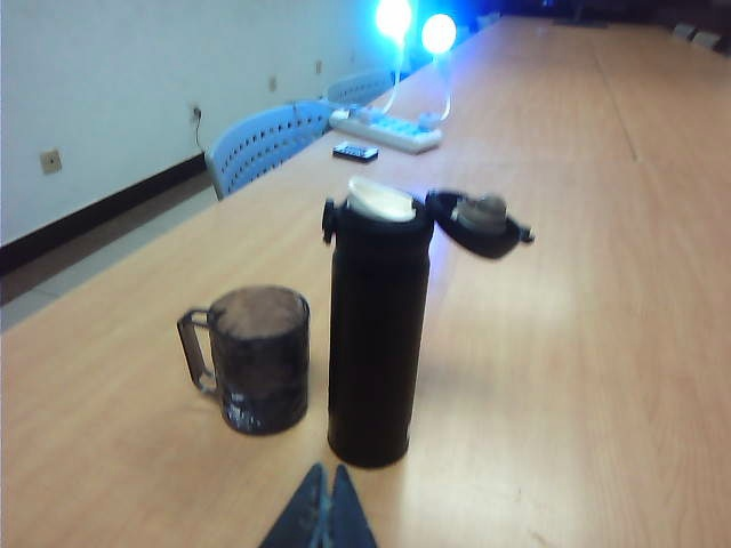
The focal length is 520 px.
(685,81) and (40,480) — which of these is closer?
(40,480)

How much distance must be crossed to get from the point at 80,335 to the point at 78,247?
2071 millimetres

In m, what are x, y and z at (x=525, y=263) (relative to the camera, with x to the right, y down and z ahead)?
(0.206, -0.012, 0.696)

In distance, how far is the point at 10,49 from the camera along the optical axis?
76.97 inches

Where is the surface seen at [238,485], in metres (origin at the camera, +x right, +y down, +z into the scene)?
(-0.095, 0.152, 0.371)

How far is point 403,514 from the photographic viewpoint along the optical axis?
1.170 feet

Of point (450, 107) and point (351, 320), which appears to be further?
point (450, 107)

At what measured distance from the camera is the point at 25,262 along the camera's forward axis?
2.188 m

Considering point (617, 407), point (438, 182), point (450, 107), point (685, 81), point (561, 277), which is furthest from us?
point (685, 81)

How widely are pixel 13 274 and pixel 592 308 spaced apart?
226.6cm

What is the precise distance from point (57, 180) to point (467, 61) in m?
1.890

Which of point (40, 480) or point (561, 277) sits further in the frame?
point (561, 277)

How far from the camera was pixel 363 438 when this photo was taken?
1.234 feet

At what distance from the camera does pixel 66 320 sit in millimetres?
537

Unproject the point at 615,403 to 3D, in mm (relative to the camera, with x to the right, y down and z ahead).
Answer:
(216, 117, 465)

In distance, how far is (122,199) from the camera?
2641mm

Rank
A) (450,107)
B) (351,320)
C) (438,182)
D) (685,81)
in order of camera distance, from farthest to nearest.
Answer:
(685,81) → (450,107) → (438,182) → (351,320)

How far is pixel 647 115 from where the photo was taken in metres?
1.515

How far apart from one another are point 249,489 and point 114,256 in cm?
216.7

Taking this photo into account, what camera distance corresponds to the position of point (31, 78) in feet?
6.762

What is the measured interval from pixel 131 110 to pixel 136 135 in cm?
12.5

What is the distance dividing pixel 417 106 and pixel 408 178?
0.612m

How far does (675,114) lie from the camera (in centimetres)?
154.8
